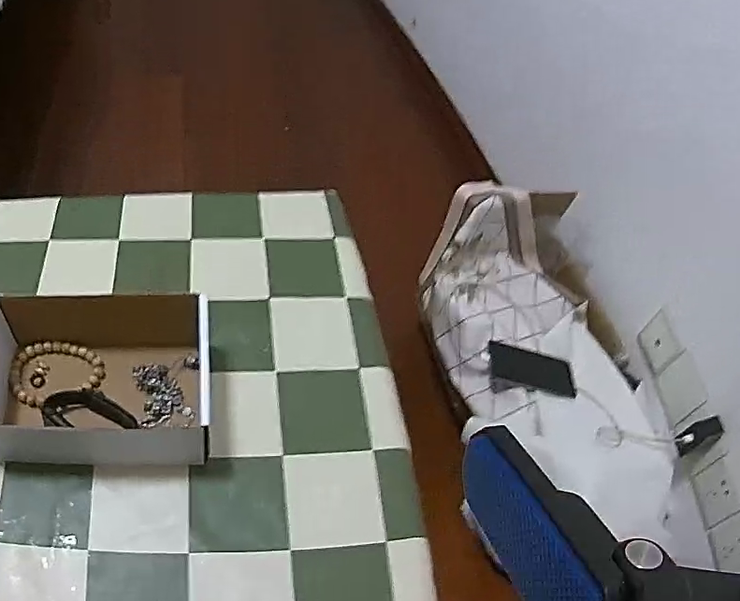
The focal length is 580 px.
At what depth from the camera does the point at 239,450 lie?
44.4 centimetres

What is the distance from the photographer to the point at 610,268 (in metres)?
0.99

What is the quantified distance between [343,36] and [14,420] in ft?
5.86

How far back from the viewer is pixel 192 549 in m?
0.39

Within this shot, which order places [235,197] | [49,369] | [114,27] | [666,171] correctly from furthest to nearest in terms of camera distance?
[114,27]
[666,171]
[235,197]
[49,369]

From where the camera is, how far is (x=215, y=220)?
593 millimetres

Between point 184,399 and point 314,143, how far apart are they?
1086mm

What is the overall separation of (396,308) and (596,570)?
1076mm

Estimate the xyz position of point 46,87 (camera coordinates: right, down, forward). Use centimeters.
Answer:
(-90.6, -62.0, 138.4)

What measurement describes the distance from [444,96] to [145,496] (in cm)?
144.6

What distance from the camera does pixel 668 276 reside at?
84.4 cm

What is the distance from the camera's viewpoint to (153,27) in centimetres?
169.8

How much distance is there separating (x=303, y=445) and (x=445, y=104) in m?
1.32

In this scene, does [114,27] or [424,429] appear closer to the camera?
[424,429]

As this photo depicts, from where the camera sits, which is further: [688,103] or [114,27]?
[114,27]

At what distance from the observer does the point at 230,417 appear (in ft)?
1.51

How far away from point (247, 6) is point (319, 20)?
0.28 meters

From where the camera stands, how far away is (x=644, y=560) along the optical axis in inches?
3.10

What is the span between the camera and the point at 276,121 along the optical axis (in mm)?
1458

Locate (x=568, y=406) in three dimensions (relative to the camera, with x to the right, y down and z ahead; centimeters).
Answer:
(30.7, 15.9, 83.4)

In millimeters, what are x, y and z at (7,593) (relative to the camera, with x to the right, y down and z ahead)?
(-248, 223, 320)

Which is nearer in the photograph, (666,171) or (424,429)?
(666,171)

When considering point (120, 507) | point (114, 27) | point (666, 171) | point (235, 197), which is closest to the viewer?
point (120, 507)
